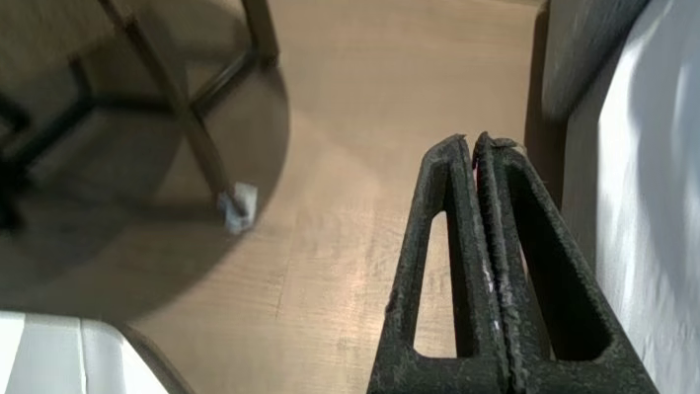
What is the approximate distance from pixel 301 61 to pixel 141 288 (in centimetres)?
33.8

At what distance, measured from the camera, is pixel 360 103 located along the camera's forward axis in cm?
79.7

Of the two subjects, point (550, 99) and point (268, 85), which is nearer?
point (550, 99)

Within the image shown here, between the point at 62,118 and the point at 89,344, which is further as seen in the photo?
the point at 62,118

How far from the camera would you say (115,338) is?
53.1 centimetres

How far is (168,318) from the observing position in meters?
0.72

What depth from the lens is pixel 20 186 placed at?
76.9 centimetres

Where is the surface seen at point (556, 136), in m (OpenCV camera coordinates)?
(0.250, -0.073, 0.754)

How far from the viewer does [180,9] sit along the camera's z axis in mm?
855

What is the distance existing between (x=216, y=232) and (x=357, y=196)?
167mm

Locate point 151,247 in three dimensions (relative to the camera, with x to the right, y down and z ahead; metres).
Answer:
(-0.225, 0.057, 0.748)

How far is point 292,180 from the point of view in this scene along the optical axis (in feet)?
2.51

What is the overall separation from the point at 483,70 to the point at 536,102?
80 mm

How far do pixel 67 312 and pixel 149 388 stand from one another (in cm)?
26.4

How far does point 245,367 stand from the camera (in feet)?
2.29

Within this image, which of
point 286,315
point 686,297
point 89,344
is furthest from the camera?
point 286,315

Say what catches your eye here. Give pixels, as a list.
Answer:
- table leg [183, 111]

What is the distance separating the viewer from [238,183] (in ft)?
2.52
